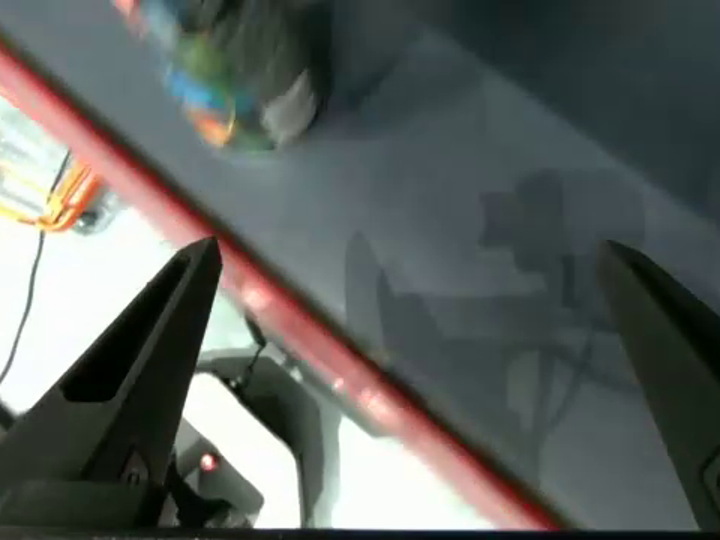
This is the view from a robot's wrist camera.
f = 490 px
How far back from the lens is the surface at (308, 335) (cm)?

About 23.8 centimeters.

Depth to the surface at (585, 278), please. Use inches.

About 8.8 inches.

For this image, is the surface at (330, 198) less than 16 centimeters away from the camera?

No.

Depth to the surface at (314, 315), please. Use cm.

About 23.4 centimeters.

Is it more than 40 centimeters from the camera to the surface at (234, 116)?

No.

